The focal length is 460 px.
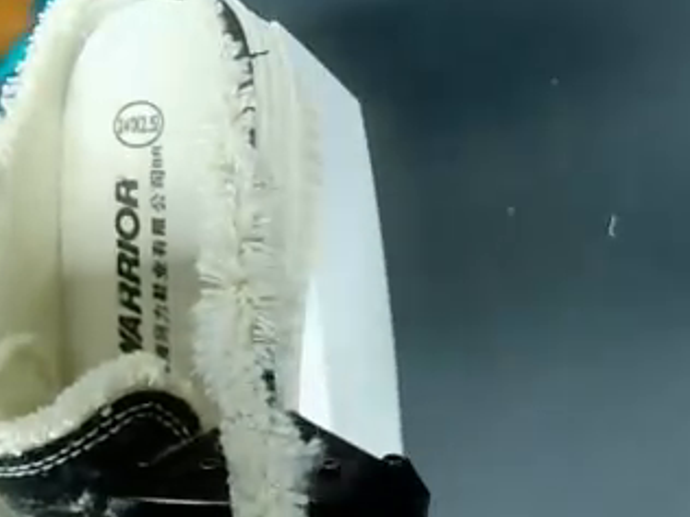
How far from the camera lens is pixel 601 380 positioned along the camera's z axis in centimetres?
28.9

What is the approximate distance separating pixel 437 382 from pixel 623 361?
142mm

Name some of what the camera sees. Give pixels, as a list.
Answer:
- white box (354, 286)

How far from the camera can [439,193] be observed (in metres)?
0.326

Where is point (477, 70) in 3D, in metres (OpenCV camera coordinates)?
(0.102, -0.137, 0.315)

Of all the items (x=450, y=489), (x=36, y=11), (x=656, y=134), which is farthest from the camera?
(x=36, y=11)

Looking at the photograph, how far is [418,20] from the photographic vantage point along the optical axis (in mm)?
326

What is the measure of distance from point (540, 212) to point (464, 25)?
0.152 meters

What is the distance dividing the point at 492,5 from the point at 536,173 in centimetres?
13.5

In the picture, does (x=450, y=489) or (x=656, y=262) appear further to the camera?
(x=450, y=489)

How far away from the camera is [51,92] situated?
91 mm

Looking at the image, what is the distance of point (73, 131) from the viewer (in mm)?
96

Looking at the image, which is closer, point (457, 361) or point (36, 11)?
point (457, 361)

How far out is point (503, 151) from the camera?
311mm

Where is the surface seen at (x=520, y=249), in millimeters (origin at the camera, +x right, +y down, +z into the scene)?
(124, -6, 308)

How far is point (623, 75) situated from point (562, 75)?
5.1cm

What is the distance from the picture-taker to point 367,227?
31.3 centimetres

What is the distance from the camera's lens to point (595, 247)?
11.50 inches
